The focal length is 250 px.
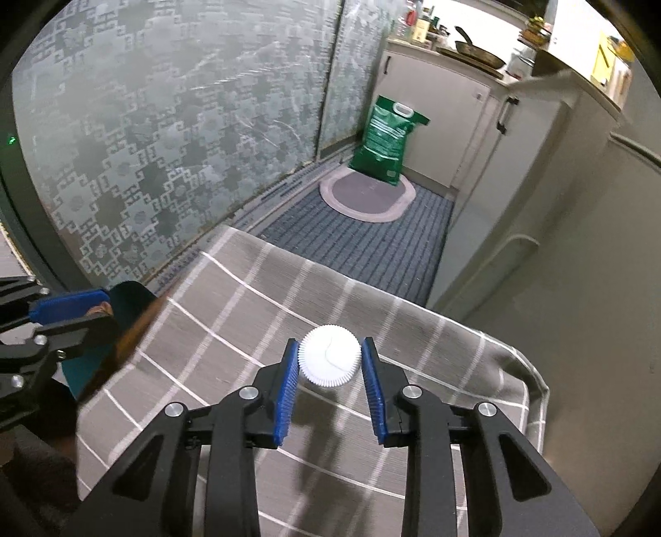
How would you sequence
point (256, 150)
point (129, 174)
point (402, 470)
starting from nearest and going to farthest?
point (402, 470)
point (129, 174)
point (256, 150)

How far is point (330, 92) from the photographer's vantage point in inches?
29.34

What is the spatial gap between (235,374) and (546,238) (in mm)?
444

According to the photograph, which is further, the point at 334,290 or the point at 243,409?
the point at 334,290

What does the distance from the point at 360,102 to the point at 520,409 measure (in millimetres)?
1399

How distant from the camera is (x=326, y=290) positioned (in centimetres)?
16.5

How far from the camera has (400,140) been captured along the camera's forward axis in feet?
3.479

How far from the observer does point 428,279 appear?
2.737 ft

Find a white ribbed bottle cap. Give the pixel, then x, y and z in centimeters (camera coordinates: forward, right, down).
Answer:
(328, 354), at (11.2, -0.1, 3.4)

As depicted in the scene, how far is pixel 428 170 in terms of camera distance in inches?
46.43

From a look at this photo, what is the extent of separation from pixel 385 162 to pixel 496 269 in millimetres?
904

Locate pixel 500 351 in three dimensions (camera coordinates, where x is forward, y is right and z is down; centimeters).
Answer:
(13.9, 11.6, 4.9)

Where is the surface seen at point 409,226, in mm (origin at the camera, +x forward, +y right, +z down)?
(1003, 331, -215)

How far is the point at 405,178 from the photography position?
1.274 meters

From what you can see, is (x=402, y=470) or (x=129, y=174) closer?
(x=402, y=470)

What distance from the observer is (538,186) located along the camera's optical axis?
0.282 metres

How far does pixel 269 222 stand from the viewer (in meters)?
0.865

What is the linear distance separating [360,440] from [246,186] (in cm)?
71.9
